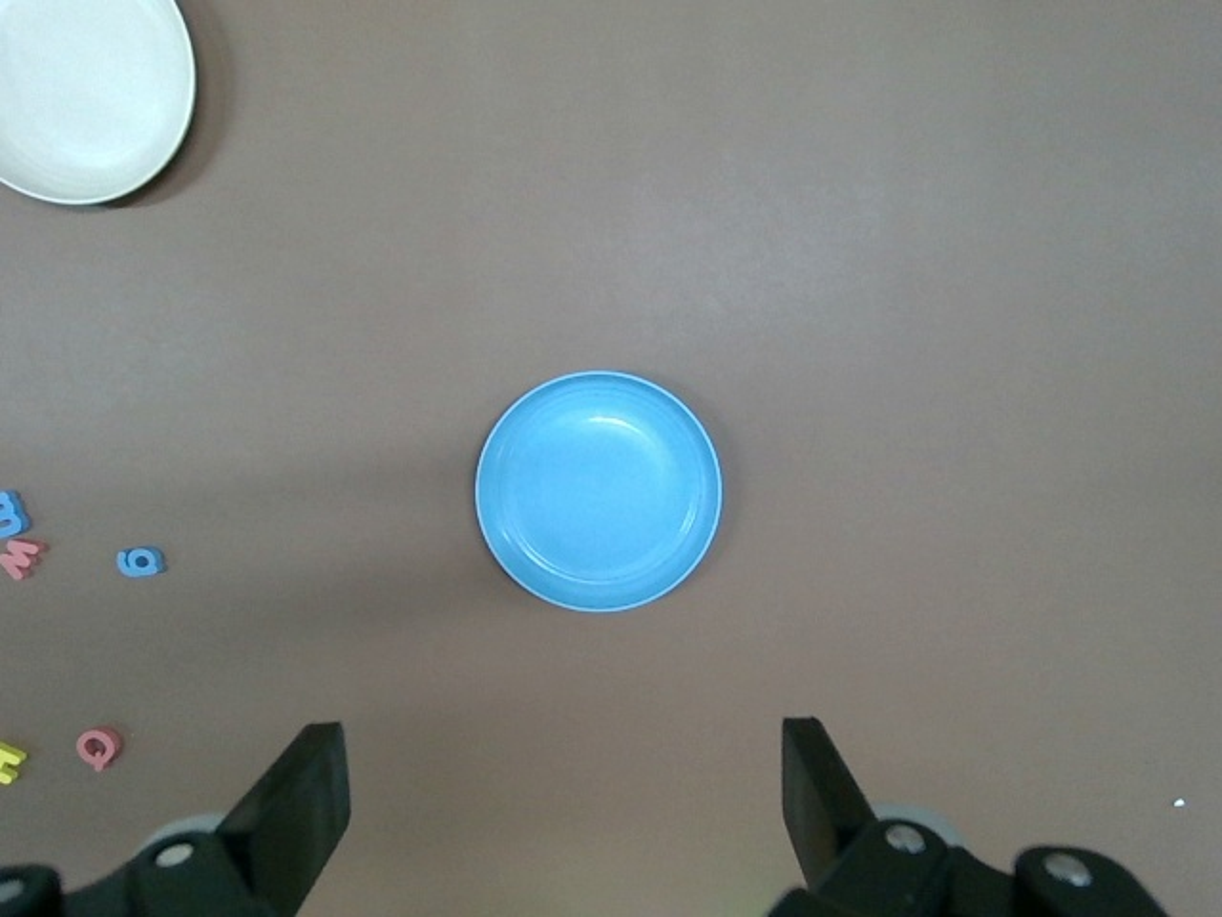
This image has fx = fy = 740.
Would the sky blue plate located at [600, 476] go between two walls 14 cm apart?
No.
What is the depth value of the sky blue plate located at [600, 476]?
Around 61.3 cm.
